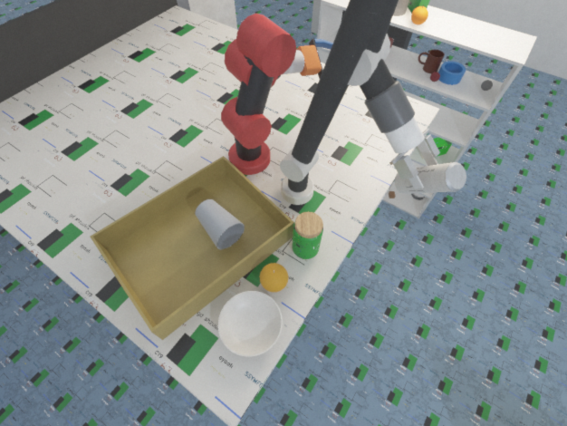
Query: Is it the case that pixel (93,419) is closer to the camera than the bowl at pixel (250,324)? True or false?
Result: False
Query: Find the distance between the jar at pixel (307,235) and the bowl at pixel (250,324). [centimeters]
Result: 24.3
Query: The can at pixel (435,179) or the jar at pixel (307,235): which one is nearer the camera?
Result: can
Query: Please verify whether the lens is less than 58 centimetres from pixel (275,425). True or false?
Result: False
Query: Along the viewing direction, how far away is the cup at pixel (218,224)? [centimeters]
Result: 78.9
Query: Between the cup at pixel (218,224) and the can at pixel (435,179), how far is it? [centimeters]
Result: 48.7
